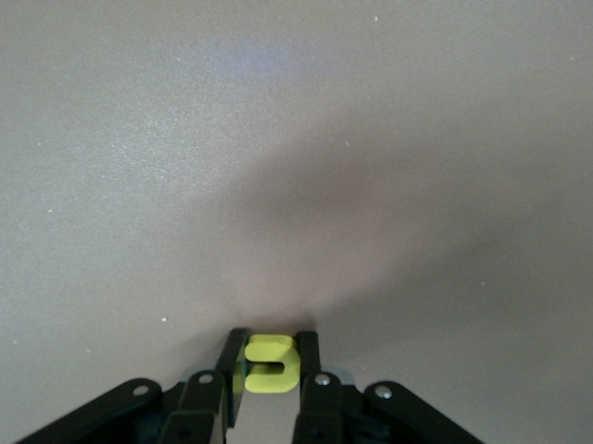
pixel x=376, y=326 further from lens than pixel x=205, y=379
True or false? true
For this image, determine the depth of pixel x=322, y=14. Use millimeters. 138 millimeters
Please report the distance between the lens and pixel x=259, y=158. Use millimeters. 146 millimeters
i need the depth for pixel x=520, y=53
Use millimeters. 140 millimeters
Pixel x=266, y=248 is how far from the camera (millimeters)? 152 millimeters
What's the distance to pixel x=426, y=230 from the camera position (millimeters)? 151 millimeters
